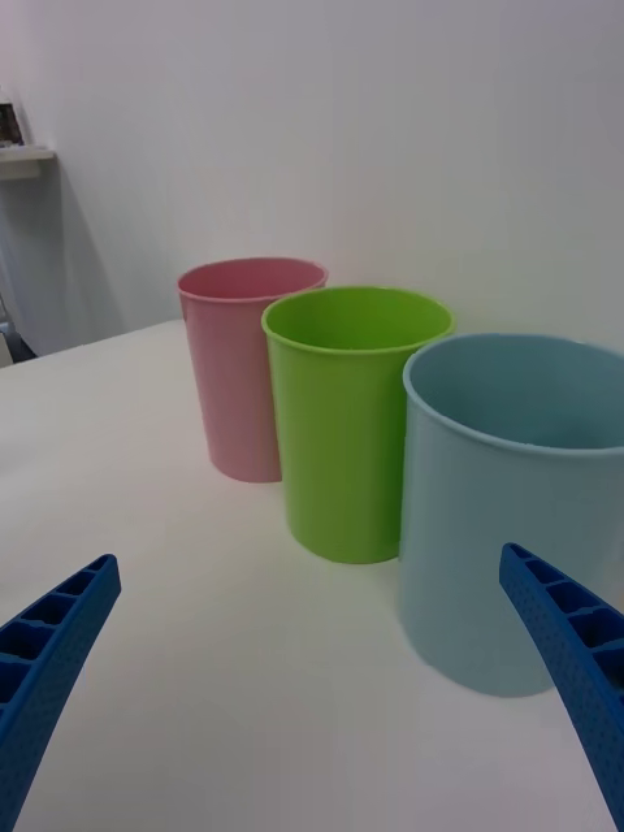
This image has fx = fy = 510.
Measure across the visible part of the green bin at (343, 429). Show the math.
True size ≈ 26.6 cm
Opposite edges: (357, 287), (357, 563)
Size in pixels = 563 - 287 = 276 px
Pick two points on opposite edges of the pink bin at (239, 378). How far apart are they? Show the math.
True size ≈ 24.9 cm
Opposite edges: (210, 459), (257, 258)
Size in pixels = √((257 - 210)² + (459 - 258)²) = 206 px
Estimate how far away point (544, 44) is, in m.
0.407
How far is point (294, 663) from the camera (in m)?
0.397
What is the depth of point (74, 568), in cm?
49.0
